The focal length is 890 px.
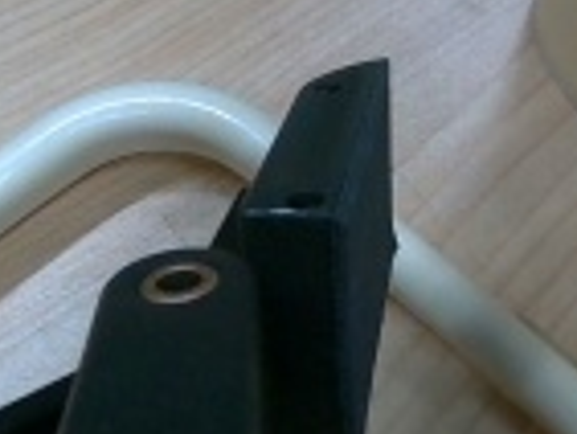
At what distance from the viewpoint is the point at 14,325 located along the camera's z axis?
155mm

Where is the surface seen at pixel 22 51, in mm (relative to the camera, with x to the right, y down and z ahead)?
(-48, -31, 173)

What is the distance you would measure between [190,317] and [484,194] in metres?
0.097

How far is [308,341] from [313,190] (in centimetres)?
1.3

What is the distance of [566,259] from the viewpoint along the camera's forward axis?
0.152 metres

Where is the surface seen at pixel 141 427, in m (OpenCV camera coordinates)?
(-0.009, 0.013, 0.061)

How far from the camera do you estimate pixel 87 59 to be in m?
0.171

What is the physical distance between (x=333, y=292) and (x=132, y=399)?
2.1 centimetres

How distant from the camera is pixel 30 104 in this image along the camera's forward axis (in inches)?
6.65

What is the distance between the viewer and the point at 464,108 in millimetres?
163

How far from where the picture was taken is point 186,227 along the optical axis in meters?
0.158

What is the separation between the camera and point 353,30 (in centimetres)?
17.0

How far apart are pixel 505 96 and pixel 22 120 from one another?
8.7 cm

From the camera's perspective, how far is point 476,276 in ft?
0.499

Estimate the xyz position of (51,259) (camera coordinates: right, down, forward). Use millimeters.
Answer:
(-38, 6, 158)

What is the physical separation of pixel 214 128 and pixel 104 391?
0.309ft

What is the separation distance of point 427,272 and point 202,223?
40mm

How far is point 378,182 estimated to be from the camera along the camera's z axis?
9.5 cm
